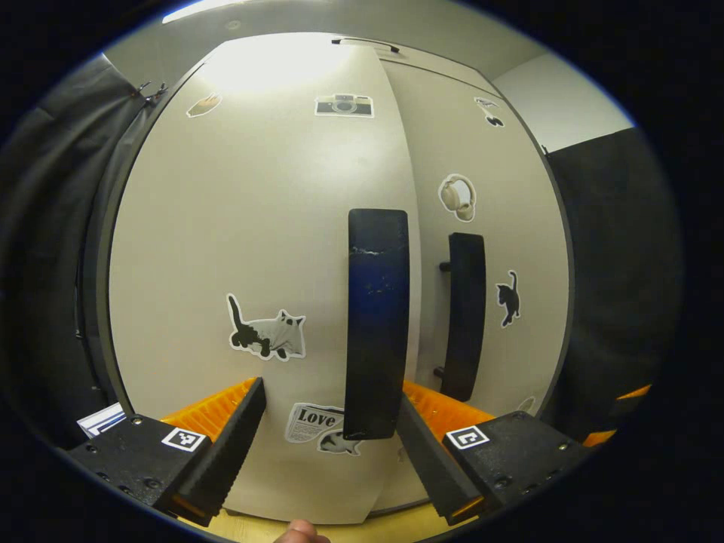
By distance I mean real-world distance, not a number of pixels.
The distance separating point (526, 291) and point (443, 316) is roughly 0.095 m.
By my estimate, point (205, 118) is 0.146 m from the camera.
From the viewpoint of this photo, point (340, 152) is 0.158 m away.
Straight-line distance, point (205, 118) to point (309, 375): 0.263 m.
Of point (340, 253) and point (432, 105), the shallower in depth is point (340, 253).
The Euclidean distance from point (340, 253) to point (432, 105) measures 0.225 m.
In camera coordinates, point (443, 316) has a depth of 0.162 m.
